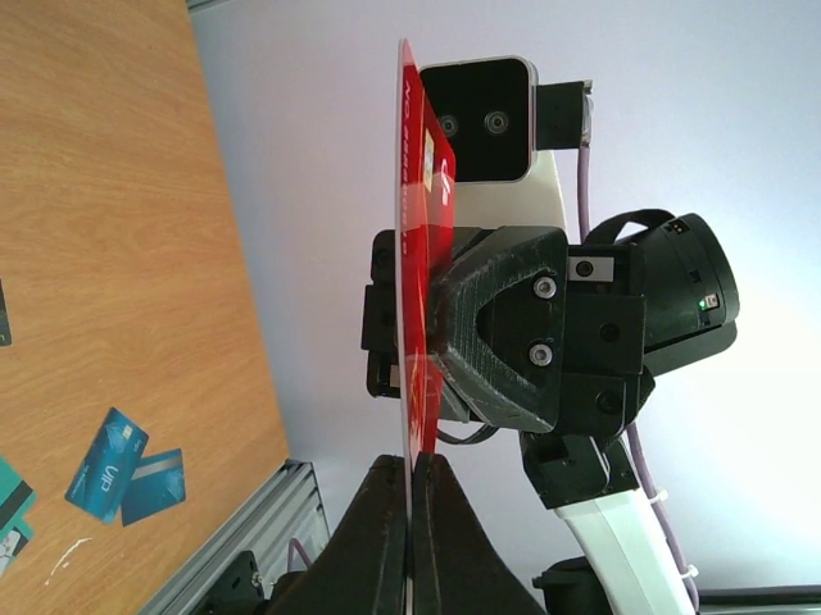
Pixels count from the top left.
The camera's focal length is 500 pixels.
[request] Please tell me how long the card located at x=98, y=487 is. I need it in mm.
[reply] 81 millimeters.
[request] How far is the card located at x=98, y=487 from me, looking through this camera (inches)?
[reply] 16.5 inches.
